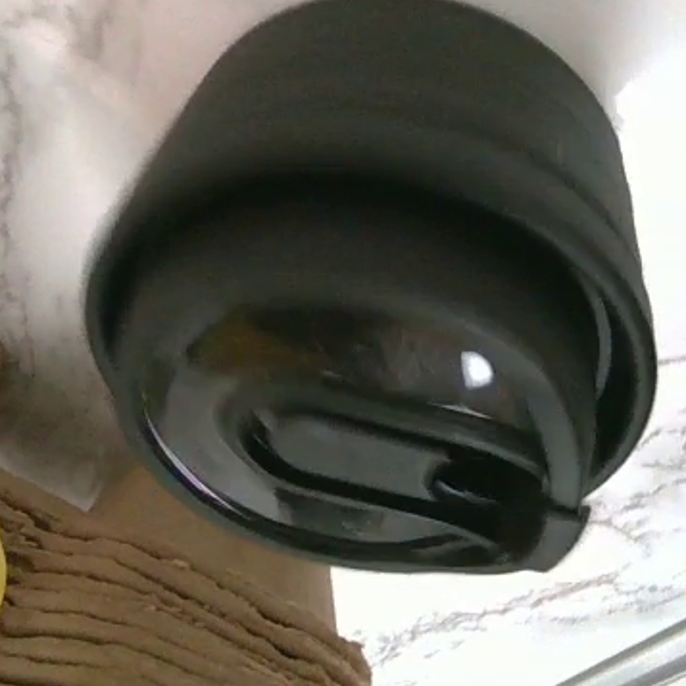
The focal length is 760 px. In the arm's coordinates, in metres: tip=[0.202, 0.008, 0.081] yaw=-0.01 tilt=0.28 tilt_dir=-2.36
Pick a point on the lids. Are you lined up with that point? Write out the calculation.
Lids: at (371, 302)
Going straight down, the gripper lands at: (365, 447)
Error right in the picture ≈ 0.001 m
Error up in the picture ≈ 0.025 m
Picture right, in the arm's axes = (cos(yaw), sin(yaw)) = (cos(-0.01), sin(-0.01)) = (1.000, -0.010)
Picture up, in the arm's axes = (-sin(yaw), cos(yaw)) = (0.010, 1.000)
Move = error right × picture right + error up × picture up = 0.001 × (1.000, -0.010) + 0.025 × (0.010, 1.000) = (0.001, 0.025) m
Target = tip + move = (0.202, 0.008) + (0.001, 0.025) = (0.203, 0.033) m
Length of the move = √(0.001² + 0.025²) = 0.025 m
Lined up (within 0.02 m)? 0.025 ≥ 0.02, so no
